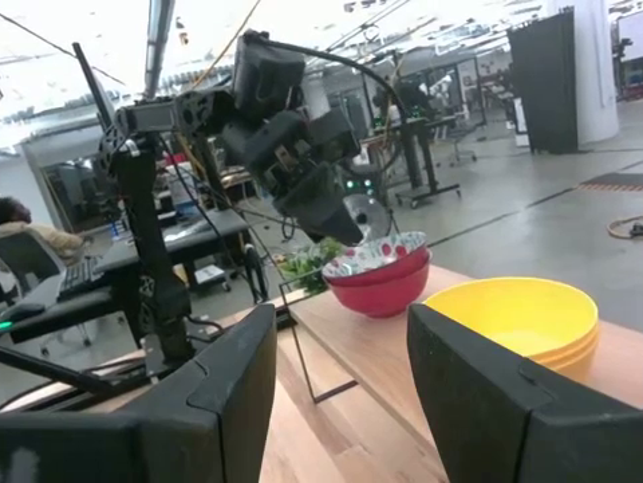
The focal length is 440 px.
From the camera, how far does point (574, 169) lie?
16.214ft

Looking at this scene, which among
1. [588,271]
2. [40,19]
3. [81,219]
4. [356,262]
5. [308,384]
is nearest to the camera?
[356,262]

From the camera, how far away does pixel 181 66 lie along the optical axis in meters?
4.708

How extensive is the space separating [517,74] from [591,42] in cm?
81.3

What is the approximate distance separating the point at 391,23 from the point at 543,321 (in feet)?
18.276

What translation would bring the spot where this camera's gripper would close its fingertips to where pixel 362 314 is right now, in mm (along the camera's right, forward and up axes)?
(40, 384, -63)

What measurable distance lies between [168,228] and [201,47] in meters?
3.912

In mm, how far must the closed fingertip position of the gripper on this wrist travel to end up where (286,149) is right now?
290

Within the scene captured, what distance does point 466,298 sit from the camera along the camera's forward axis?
1.181 ft

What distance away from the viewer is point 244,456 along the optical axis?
2.79 inches

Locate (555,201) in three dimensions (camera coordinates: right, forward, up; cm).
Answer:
(218.2, 416.3, 36.9)

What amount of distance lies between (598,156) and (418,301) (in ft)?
18.860

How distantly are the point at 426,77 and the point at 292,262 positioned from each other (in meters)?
5.157

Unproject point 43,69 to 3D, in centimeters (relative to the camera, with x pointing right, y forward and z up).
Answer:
(-277.7, 417.8, 171.9)

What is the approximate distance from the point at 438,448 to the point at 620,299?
273.9cm

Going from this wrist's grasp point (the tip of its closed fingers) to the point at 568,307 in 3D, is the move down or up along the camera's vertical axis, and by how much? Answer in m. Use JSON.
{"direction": "down", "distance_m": 0.028}

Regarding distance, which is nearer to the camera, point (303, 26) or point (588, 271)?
point (588, 271)

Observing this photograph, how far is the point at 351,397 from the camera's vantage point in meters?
0.596

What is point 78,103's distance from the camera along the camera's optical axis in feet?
14.396

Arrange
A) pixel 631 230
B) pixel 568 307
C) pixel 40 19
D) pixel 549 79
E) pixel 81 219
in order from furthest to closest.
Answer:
1. pixel 549 79
2. pixel 81 219
3. pixel 40 19
4. pixel 631 230
5. pixel 568 307

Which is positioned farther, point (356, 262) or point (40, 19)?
point (40, 19)

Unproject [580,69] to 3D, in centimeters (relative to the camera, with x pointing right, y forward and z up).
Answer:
(310.1, 534.2, 206.5)

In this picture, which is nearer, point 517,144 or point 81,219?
point 81,219

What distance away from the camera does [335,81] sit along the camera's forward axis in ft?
16.135

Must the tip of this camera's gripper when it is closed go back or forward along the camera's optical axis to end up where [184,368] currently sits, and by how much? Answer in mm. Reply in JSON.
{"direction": "back", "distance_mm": 38}

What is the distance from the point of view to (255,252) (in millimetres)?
1706

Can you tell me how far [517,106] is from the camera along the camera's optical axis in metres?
5.736
